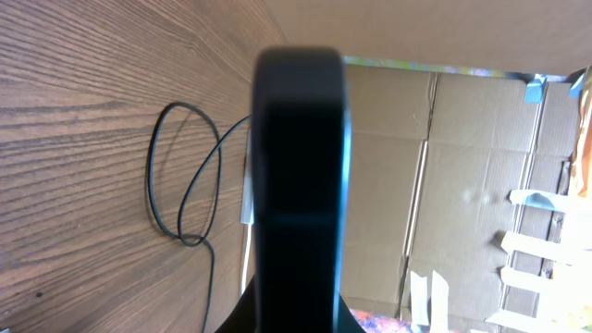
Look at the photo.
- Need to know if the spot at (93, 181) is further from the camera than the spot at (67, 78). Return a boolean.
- true
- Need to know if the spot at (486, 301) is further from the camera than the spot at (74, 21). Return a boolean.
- true
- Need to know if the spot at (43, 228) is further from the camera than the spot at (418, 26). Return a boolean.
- false
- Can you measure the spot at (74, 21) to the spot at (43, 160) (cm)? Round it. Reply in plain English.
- The distance from the spot at (74, 21) to the spot at (43, 160) is 10 centimetres.
